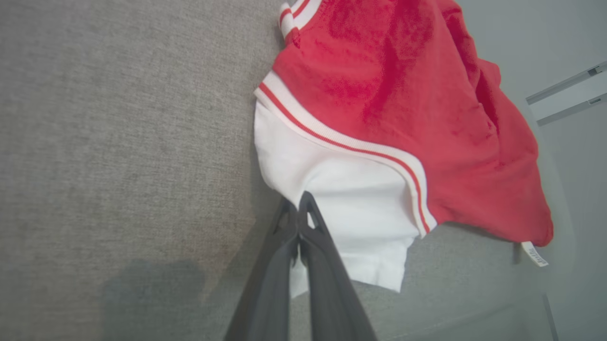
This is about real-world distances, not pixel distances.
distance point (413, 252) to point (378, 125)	10 cm
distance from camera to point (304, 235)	8 cm
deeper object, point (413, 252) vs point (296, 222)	point (413, 252)
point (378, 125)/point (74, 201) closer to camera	point (74, 201)
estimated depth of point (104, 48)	11 cm
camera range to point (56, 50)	10 cm
